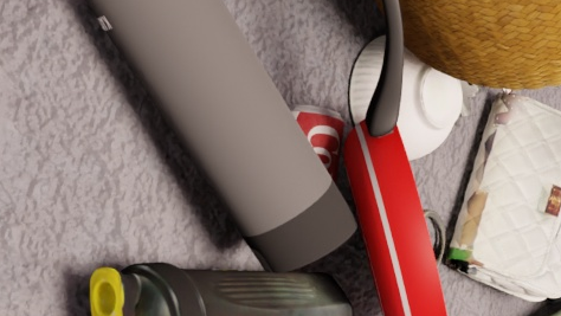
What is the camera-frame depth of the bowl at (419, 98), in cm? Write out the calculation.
Edges: (351, 68), (451, 131)
Physical size parallel to the image plane ≈ 10.9 cm
Size in pixels = √((451 - 351)² + (131 - 68)²) = 118 px
Focal length ≈ 1090 px
Distance from the camera = focal length × physical size / size in pixels = 1090 × 10.9 / 118 = 100.7 cm
